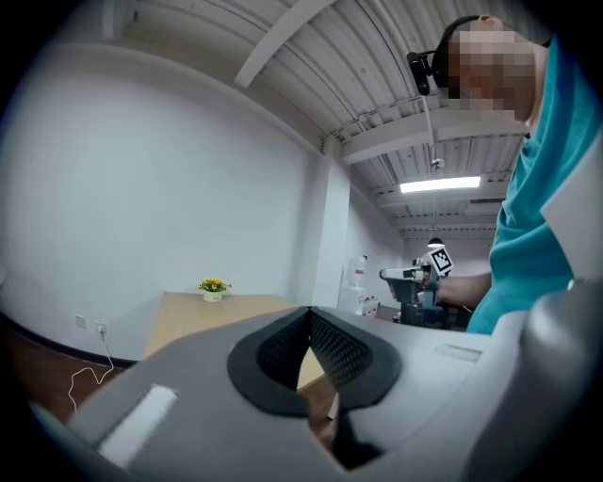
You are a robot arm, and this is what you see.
Roughly how far is the surface at column 191, row 278 from the surface at column 294, row 277 in the actual scene (cm)?
=> 91
I want to know how far the surface at column 382, row 163 is from the camera. [cm]
=> 188
Which one's further back, the surface at column 372, row 265 or the surface at column 294, row 277?
=> surface at column 372, row 265
Do you think the surface at column 222, row 211 or the surface at column 336, row 110 is closer to the camera?
=> surface at column 222, row 211
Is the distance from the camera to the surface at column 417, row 229 greater than the distance to the surface at column 191, row 278?
=> yes
What is the Euclidean distance between the surface at column 417, row 229 and the surface at column 382, row 163 (cm)?
=> 299
